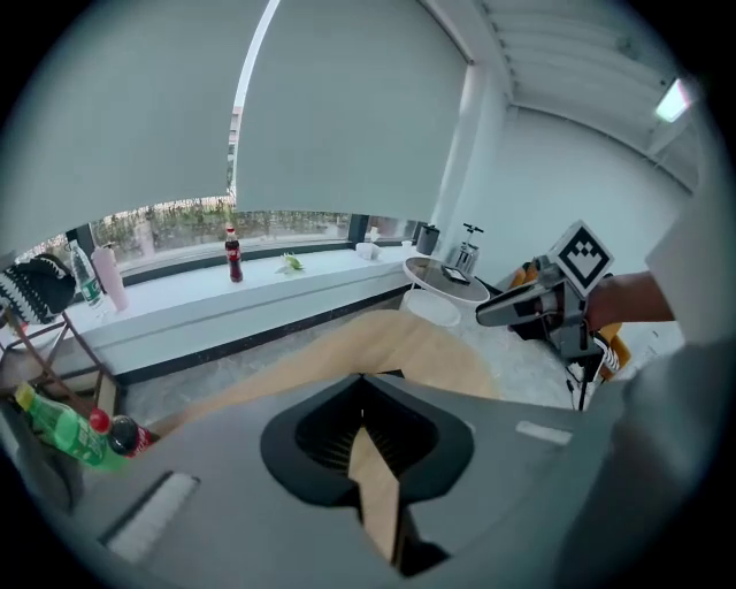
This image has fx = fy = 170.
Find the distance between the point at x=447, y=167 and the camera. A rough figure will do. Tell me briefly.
About 1425 mm.
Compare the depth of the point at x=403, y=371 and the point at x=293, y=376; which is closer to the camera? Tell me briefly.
It's the point at x=293, y=376.
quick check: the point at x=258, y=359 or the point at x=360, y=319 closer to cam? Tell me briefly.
The point at x=360, y=319 is nearer.
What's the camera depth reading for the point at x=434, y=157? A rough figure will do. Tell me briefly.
Looks like 1232 mm.
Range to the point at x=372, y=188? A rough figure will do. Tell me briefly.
The camera is 1047 mm from the point at x=372, y=188.
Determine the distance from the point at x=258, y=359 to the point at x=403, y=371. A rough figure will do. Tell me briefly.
Around 788 mm, point to point.
